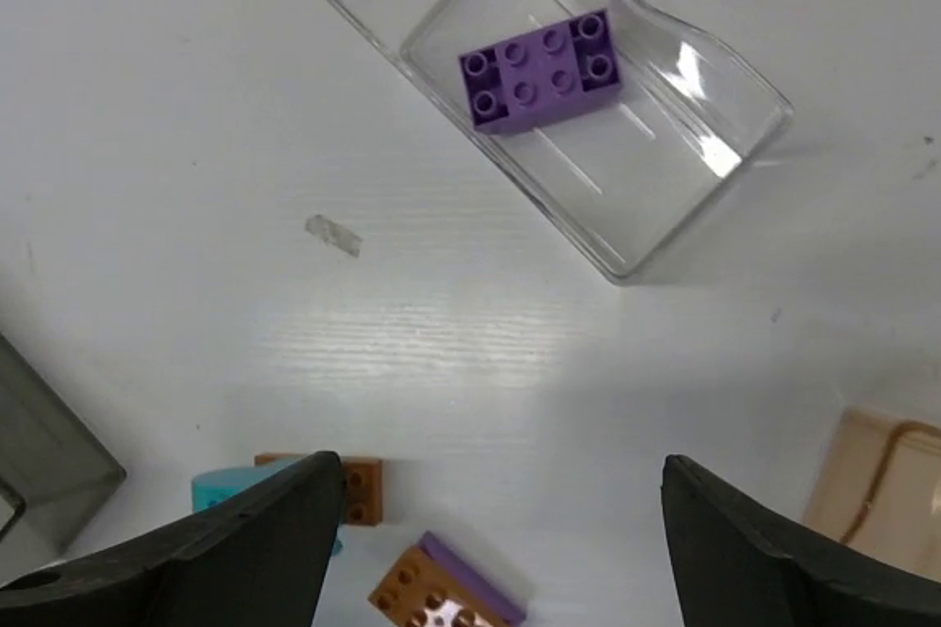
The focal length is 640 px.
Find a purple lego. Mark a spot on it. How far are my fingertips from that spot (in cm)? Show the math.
Where the fingertips would meet: at (498, 468), depth ≈ 14.9 cm
Purple lego: at (551, 74), depth ≈ 25.4 cm
Forward = object depth - fingertip depth = 25.4 - 14.9 = 10.5 cm
Right of the fingertips ≈ 1.7 cm
Down from the fingertips ≈ -14.4 cm
Total distance = sqrt(forward^2 + right^2 + down^2) = sqrt(10.5^2 + 1.7^2 + (-14.4)^2) = 17.9 cm
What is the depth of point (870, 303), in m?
0.263
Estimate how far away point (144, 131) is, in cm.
31.8
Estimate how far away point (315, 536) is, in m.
0.133
